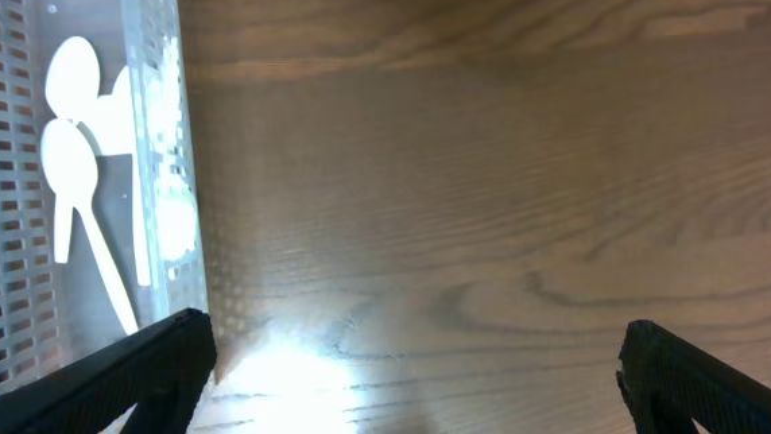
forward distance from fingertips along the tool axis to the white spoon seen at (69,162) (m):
0.225
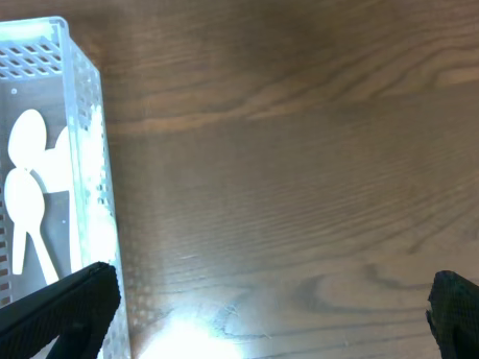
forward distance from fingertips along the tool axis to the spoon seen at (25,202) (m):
0.222
